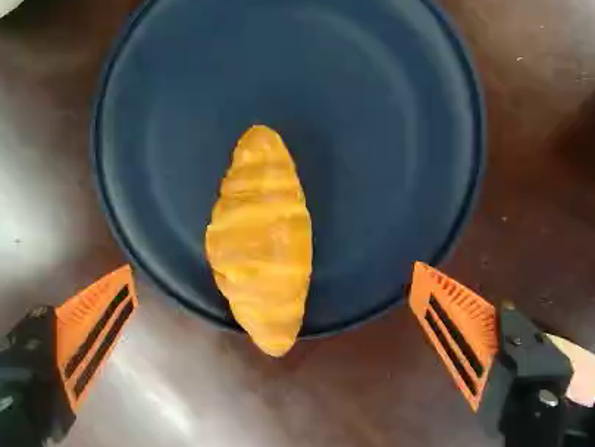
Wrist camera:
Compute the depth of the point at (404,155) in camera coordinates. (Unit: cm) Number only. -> 23.2
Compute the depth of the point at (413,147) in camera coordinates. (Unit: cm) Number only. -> 23.1
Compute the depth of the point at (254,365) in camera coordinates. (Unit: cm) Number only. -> 27.1
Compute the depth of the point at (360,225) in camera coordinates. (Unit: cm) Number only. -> 24.1
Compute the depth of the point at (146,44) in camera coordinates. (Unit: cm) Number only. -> 22.4
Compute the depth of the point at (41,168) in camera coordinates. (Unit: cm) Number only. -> 25.8
